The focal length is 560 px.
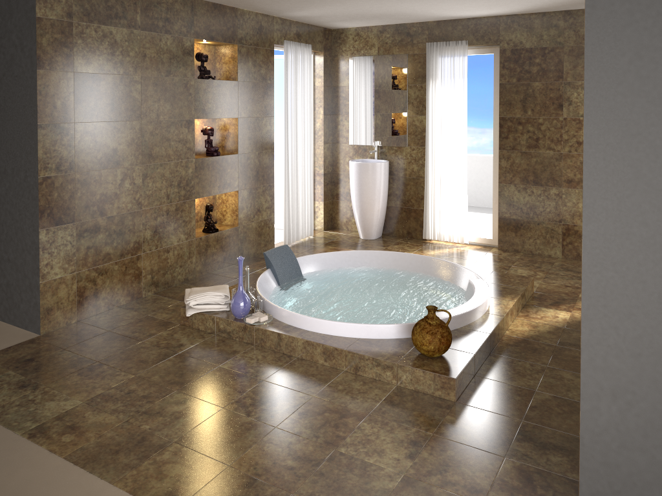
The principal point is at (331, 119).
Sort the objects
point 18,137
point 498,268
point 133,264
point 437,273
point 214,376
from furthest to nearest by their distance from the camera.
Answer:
point 498,268, point 437,273, point 133,264, point 18,137, point 214,376

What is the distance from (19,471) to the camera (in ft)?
7.77

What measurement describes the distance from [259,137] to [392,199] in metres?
1.85

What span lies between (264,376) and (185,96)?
8.28ft

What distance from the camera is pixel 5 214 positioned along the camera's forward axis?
156 inches

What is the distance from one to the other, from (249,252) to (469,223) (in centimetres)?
320

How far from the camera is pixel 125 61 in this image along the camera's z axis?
432 centimetres

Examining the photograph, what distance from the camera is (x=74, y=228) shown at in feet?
13.0

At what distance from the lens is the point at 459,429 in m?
2.67

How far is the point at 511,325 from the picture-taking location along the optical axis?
12.9 ft

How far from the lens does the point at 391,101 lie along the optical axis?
6567 mm

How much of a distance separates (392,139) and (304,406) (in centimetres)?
400

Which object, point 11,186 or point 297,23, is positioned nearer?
point 11,186

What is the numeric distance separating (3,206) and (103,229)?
69 cm

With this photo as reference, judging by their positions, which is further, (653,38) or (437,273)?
(437,273)

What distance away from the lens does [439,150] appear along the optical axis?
625cm

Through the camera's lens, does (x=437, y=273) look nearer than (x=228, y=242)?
Yes

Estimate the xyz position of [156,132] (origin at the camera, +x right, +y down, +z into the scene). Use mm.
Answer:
(-1437, 108, 4591)

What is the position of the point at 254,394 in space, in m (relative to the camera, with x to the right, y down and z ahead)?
(-0.41, 1.47, 3.00)

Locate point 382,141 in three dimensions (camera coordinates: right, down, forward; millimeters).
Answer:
(611, 256, 6639)

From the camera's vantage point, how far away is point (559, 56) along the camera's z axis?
5.61 m

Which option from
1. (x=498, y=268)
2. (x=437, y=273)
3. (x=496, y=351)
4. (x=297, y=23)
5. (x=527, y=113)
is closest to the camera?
(x=496, y=351)

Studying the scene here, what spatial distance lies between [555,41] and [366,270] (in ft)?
9.70
